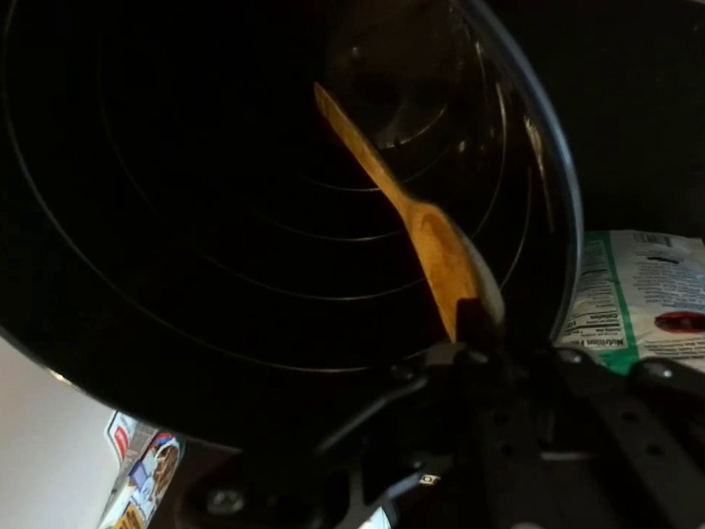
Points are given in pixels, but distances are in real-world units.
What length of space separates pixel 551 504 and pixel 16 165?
30.8 centimetres

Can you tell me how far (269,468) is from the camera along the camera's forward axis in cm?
9.2

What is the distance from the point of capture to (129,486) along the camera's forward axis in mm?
618

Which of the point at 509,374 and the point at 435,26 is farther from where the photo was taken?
the point at 435,26

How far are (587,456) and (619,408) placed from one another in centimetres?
1.1

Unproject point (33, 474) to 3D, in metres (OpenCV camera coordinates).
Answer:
(-0.224, 0.148, 0.401)

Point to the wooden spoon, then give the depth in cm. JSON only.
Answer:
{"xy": [432, 242], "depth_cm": 19.0}

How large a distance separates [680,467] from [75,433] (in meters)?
0.45

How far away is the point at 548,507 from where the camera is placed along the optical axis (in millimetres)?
72

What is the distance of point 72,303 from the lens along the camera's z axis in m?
0.32

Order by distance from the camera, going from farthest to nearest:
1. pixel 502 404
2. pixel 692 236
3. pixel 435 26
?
1. pixel 692 236
2. pixel 435 26
3. pixel 502 404

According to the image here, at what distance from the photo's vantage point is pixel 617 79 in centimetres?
39.2

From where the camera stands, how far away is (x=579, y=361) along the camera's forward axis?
122 millimetres

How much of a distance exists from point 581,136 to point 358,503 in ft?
1.31

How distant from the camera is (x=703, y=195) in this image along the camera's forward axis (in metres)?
0.43

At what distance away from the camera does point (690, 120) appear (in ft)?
1.30

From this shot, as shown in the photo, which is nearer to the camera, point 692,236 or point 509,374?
point 509,374

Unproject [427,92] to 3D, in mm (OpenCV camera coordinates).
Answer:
(58, -131, 408)
